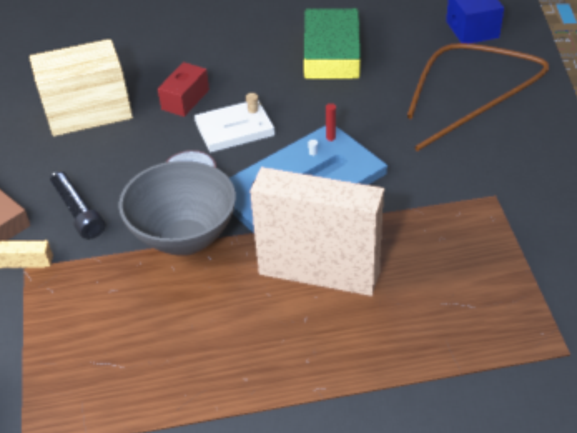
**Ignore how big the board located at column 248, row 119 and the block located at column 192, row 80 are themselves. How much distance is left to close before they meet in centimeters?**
2.0

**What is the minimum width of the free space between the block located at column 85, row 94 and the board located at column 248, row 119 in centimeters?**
8.3

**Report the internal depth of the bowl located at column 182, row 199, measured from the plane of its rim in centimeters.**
5.7

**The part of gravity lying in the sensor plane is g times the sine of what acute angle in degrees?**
45

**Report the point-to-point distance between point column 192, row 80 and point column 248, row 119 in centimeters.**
9.1

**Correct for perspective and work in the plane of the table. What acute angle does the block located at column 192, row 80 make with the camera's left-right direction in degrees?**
62

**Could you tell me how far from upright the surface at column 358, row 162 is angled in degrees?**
90

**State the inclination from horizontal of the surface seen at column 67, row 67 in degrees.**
1

